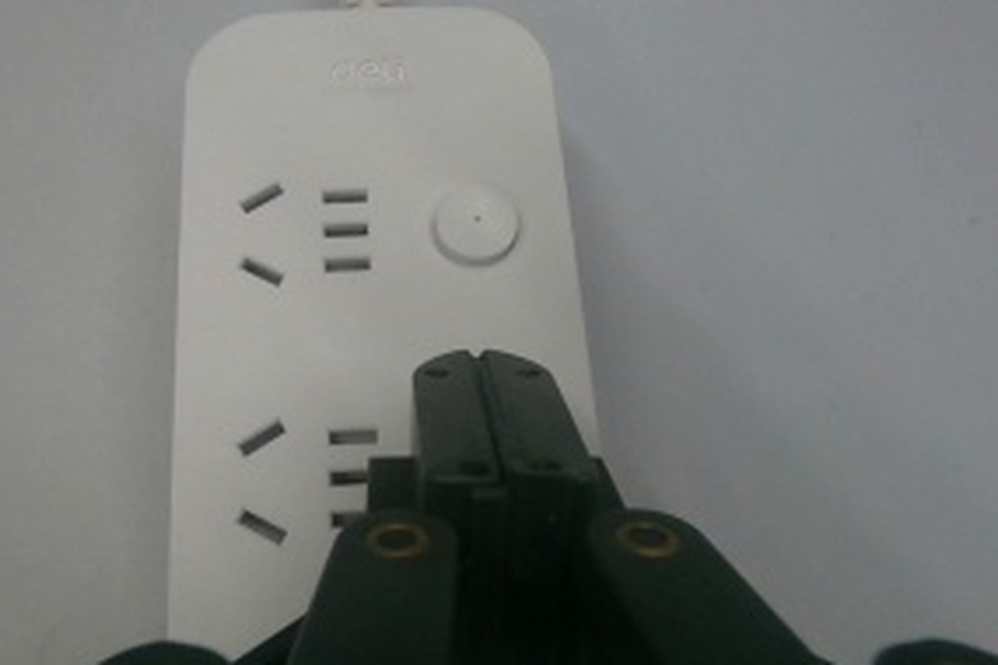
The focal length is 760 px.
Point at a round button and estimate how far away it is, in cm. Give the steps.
Pixel: (474, 218)
Edge pixels: (435, 225), (520, 225)
Size in the image = 520 - 435 = 85 px
True size ≈ 1.4 cm
Depth = focal length * true size / size in the image = 760 * 1.4 / 85 = 12.5 cm
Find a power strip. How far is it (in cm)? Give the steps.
Pixel: (376, 253)
Edge pixels: (180, 328), (582, 338)
Size in the image = sqrt((582 - 180)^2 + (338 - 328)^2) = 402 px
True size ≈ 6.5 cm
Depth = focal length * true size / size in the image = 760 * 6.5 / 402 = 12.3 cm
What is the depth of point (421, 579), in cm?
6.6
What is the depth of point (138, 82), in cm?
17.2
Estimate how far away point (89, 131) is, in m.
0.17
